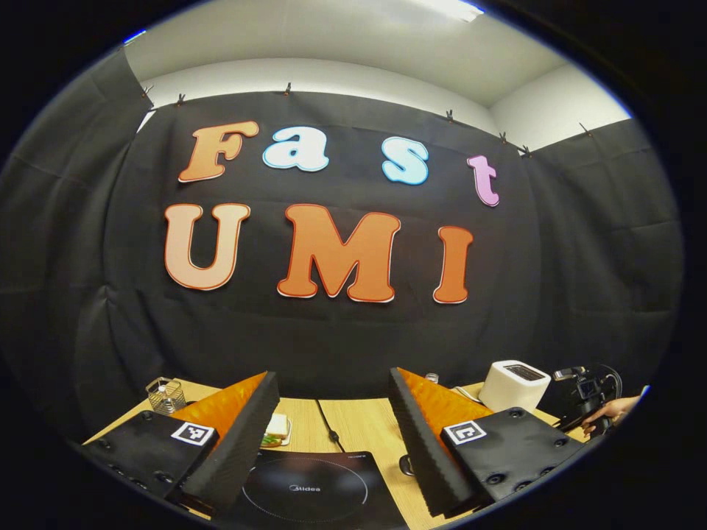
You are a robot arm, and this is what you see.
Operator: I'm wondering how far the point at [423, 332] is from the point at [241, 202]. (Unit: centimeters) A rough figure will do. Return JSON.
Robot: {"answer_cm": 72}
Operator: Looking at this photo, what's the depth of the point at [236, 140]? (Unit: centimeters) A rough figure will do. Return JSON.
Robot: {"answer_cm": 67}
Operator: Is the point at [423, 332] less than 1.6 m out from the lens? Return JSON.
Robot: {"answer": true}
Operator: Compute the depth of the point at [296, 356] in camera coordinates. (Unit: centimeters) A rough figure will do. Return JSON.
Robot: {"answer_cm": 62}
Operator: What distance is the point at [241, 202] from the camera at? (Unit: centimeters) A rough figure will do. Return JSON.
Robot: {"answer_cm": 62}
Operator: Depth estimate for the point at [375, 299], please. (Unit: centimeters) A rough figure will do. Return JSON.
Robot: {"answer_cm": 66}
